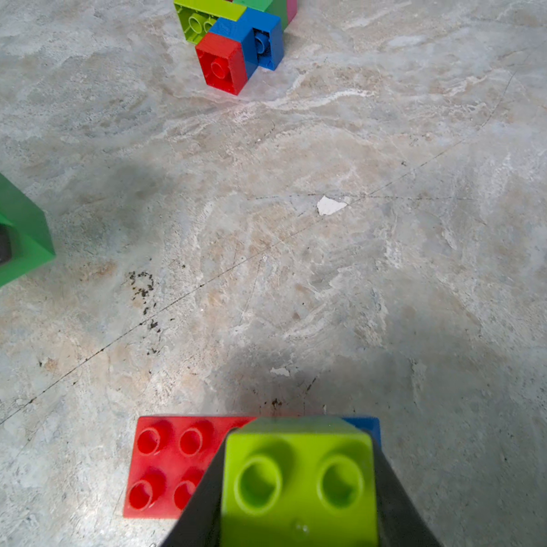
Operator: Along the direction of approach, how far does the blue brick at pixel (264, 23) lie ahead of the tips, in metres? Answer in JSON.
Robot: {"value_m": 0.248}
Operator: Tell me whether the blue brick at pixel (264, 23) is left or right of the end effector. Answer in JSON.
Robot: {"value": "left"}
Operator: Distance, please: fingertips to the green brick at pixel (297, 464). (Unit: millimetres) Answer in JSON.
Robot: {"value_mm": 35}
